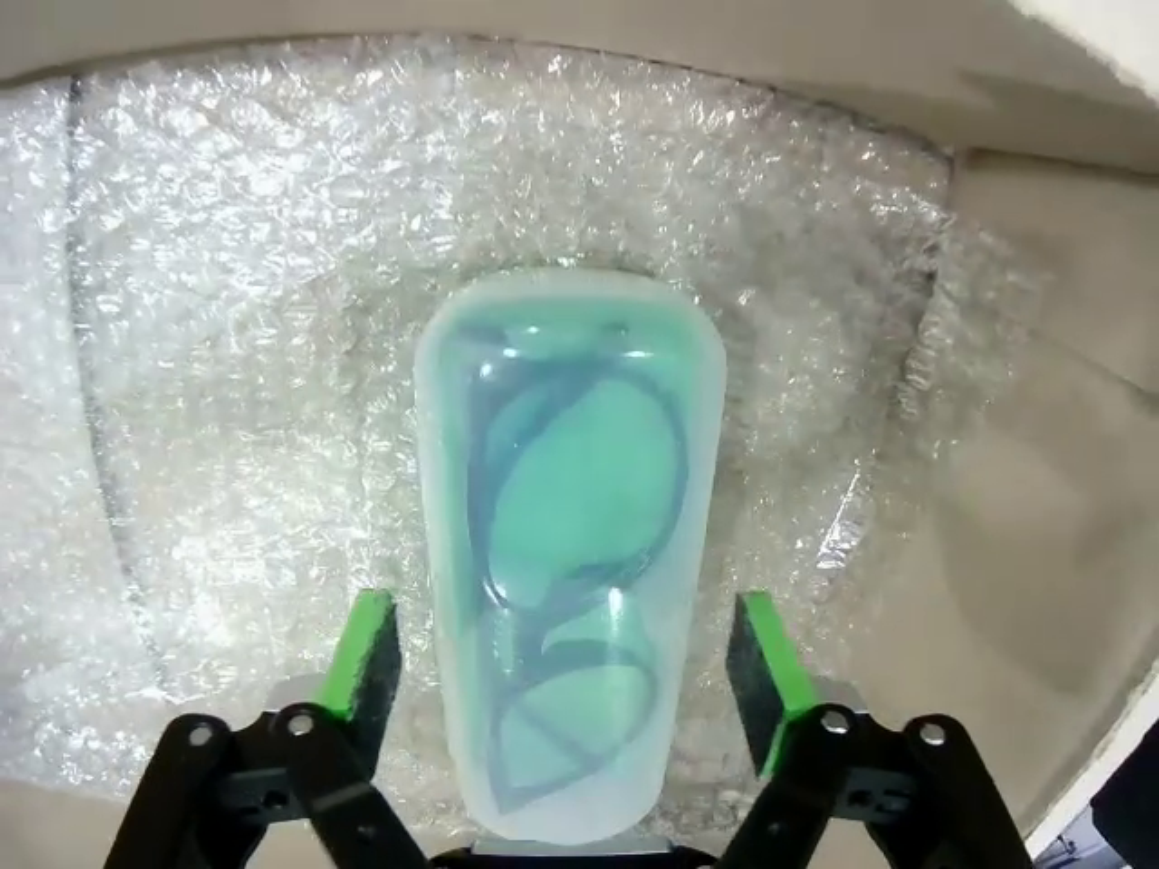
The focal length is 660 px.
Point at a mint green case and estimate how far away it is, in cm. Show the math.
Location: (571, 545)
Opposite edges: (430, 563), (701, 552)
Apparent size = sqrt((701 - 430)^2 + (563 - 552)^2) = 271 px
Actual size ≈ 6.1 cm
Depth = focal length * actual size / apparent size = 660 * 6.1 / 271 = 14.9 cm
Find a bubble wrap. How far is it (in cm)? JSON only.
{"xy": [220, 326], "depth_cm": 13.5}
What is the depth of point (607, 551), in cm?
14.0
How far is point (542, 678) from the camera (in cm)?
15.0
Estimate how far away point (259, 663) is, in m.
0.174
